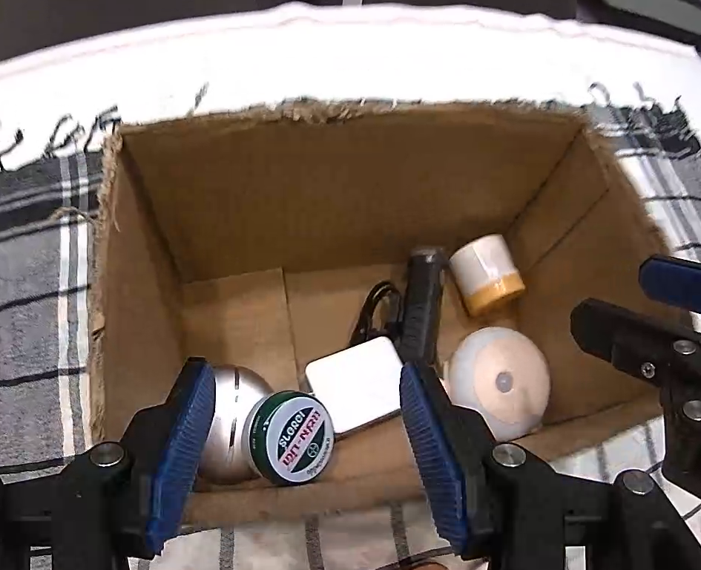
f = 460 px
(1) Point column 263, row 301: more than 20 cm from the lens or not? Reply YES or NO.
Solution: YES
(2) How far back from the lens is point column 631, row 4 (centimeters)? Tell me briefly.
Solution: It's about 183.4 cm away.
(3) Could you check which is nearer to the camera, point column 50, row 371 or point column 322, row 27? Tell me briefly.
Solution: Point column 50, row 371 is the nearer one.
(4) What's the z-distance of point column 216, row 462 from the camera (centimeters)? Tell me briefly.
Solution: It's 21.9 cm away.
(5) Roughly how far is point column 322, row 27 from point column 216, row 462 in the actual scene (centimeters)? Tell me briefly.
Solution: It's about 44.1 cm.
(6) What is the depth value of point column 136, row 513 (centimeters)? Tell me briefly.
Solution: Looks like 6.3 cm.
(7) Tell me the distance from the viewpoint to point column 32, row 341. Report lengths in centimeters. Tell me briefly.
Solution: Its depth is about 25.8 cm.
